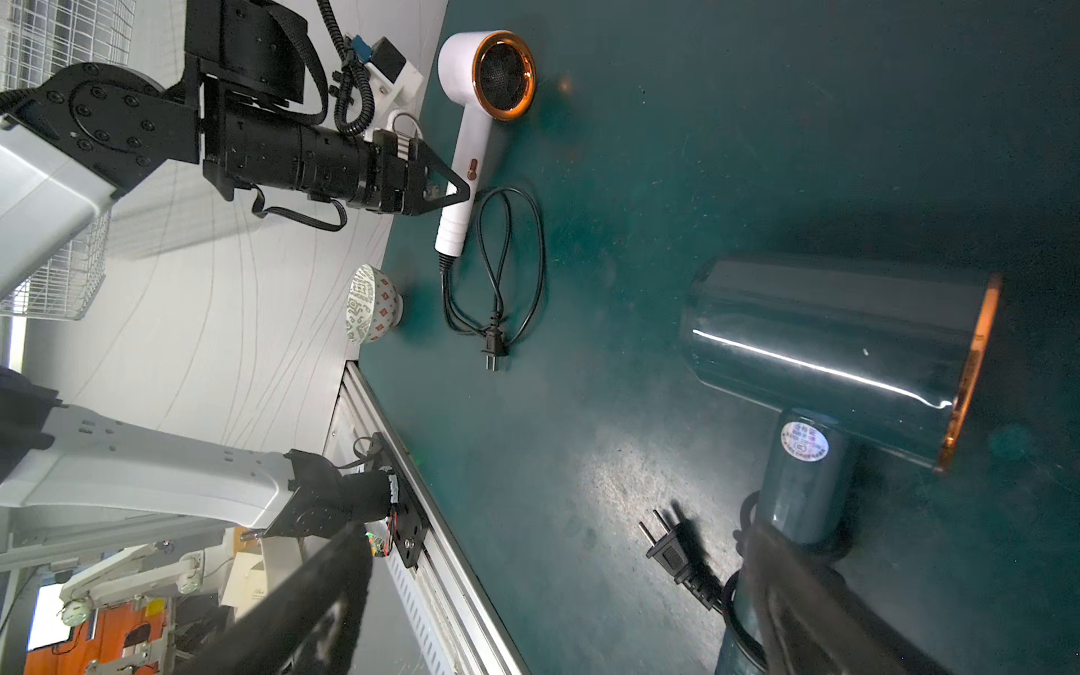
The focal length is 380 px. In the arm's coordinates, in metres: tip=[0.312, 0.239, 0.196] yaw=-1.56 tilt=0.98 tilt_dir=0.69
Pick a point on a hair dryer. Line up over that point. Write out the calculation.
Hair dryer: pixel (485, 62)
Where the gripper would land: (770, 478)
Error right in the picture ≈ -0.212 m
Error up in the picture ≈ 0.379 m
Picture right, in the arm's axes = (cos(yaw), sin(yaw)) = (cos(-1.56), sin(-1.56)) = (0.011, -1.000)
Picture up, in the arm's axes = (-sin(yaw), cos(yaw)) = (1.000, 0.011)
Move = error right × picture right + error up × picture up = -0.212 × (0.011, -1.000) + 0.379 × (1.000, 0.011) = (0.377, 0.216) m
Target = tip + move = (0.312, 0.239) + (0.377, 0.216) = (0.689, 0.455) m
Distance to move = √(0.377² + 0.216²) = 0.434 m
Lined up before moving (within 0.02 m)? 0.434 ≥ 0.02, so no
